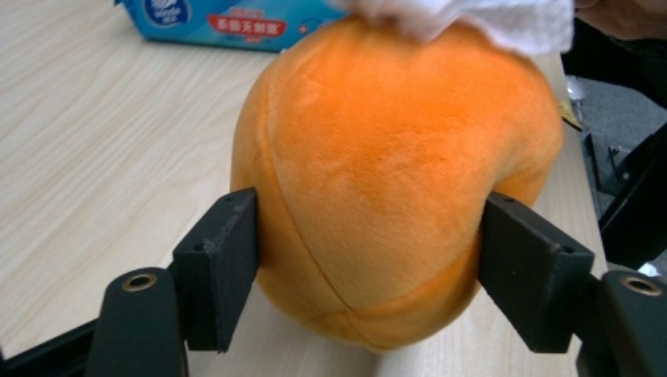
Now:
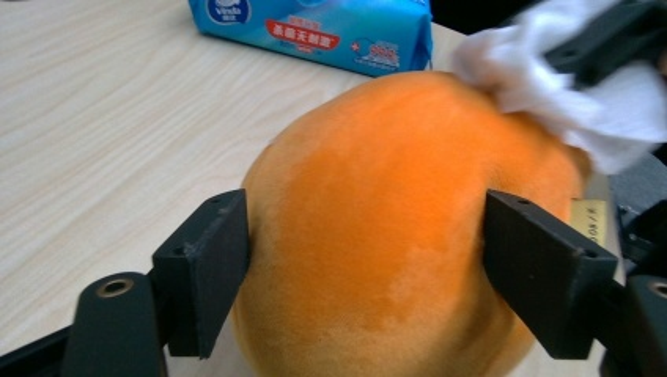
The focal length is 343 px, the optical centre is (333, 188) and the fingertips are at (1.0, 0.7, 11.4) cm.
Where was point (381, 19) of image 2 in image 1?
out of view
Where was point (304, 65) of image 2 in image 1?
[255, 56]
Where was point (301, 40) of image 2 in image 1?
[247, 30]
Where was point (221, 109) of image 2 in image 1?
[174, 114]
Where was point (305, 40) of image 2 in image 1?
[252, 30]
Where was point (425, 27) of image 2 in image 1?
out of view
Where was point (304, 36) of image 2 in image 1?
[250, 27]
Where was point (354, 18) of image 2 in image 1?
[296, 0]
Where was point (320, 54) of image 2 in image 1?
[269, 42]
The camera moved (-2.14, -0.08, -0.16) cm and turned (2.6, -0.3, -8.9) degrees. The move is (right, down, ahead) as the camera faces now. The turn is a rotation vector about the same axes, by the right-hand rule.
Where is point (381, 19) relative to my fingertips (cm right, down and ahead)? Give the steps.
In image 1: out of view, so can't triangulate
Depth: about 26.4 cm
Right of the camera: about 3.7 cm
Down from the camera: about -13.2 cm
From the fingertips = (right, down, depth) - fingertips = (3.7, -13.2, 26.4) - (1.0, 0.7, 11.4) = (2.7, -13.9, 15.0) cm
Between the fingers? no
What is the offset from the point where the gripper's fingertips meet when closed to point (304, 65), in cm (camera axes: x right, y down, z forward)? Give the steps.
In image 1: (255, 56)
Lens distortion: small
Corrected for the turn = (255, 56) rotated by (-2.6, 0.3, 8.9) degrees = (278, 64)
Disparity in x = 278 - 304 = -26 px
Pixels from centre = 278 - 333 = -55 px
Depth = (focal length * move right - pixels from centre * move ahead) / disparity = (343 * (-2.14) - (-55) * (-0.16)) / (-26) = (-734.02 - 8.8) / (-26) = -742.82 / (-26) = 28.6 cm
Right of the camera = (x - centre x) * depth / focal length = (304 - 333) * 28.6 / 343 = -2.4 cm
Down from the camera = (y - centre y) * depth / focal length = (65 - 188) * 28.6 / 343 = -10.3 cm
From the fingertips = (right, down, depth) - fingertips = (-2.4, -10.3, 28.6) - (1.0, 0.7, 11.4) = (-3.4, -11.0, 17.2) cm
Between the fingers? no
